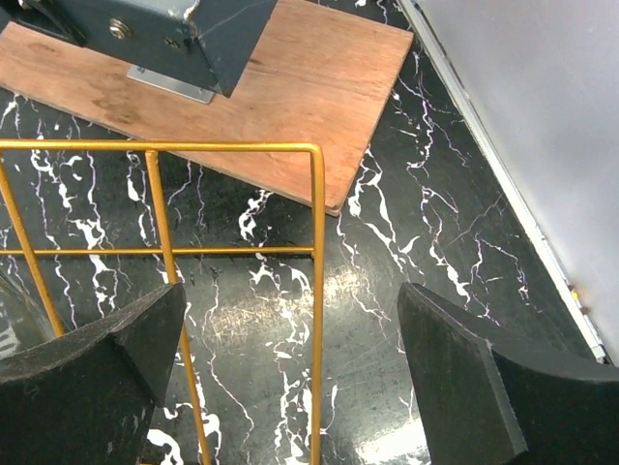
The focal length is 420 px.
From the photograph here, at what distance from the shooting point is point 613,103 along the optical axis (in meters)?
0.29

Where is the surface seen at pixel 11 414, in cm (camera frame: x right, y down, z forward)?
(-4.3, 2.6, 5.7)

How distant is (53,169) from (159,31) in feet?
1.27

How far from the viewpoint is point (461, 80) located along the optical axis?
451 millimetres

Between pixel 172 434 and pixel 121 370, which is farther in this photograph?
pixel 172 434

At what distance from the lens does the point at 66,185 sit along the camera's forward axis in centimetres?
42.5

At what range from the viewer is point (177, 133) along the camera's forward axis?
42.6cm

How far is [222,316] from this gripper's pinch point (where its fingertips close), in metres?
0.25

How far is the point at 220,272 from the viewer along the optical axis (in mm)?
396

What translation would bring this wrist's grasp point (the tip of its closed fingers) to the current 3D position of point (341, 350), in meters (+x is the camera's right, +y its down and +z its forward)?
(0.041, 0.085, 0.225)

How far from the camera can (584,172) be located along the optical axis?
1.151 feet

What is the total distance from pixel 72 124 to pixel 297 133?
0.25 meters

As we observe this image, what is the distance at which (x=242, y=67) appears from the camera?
0.490ft

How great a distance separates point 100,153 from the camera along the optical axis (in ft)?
1.40

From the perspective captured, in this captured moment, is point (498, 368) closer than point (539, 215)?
Yes

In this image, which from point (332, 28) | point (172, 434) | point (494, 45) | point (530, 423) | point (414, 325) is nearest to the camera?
point (530, 423)

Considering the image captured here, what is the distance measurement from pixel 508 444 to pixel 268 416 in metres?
0.32

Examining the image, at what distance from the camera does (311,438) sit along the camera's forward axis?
35.1 centimetres

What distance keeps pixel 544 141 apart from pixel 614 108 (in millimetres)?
89

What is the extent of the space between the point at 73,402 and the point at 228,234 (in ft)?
1.10

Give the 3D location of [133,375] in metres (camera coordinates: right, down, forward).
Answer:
(-0.044, 0.035, 0.102)

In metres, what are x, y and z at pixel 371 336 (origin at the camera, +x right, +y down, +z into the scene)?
(0.055, 0.093, 0.376)

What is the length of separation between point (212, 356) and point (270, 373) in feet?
0.18

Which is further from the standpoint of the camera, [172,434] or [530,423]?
[172,434]

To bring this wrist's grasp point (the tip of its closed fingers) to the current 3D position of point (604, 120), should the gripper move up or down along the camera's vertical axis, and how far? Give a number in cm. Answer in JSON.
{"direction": "up", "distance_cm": 10.0}

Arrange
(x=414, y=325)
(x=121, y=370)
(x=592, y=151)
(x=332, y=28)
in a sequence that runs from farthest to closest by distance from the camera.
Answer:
(x=332, y=28)
(x=592, y=151)
(x=414, y=325)
(x=121, y=370)

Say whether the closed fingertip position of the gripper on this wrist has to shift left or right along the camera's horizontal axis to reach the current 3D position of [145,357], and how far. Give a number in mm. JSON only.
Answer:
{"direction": "left", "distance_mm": 31}
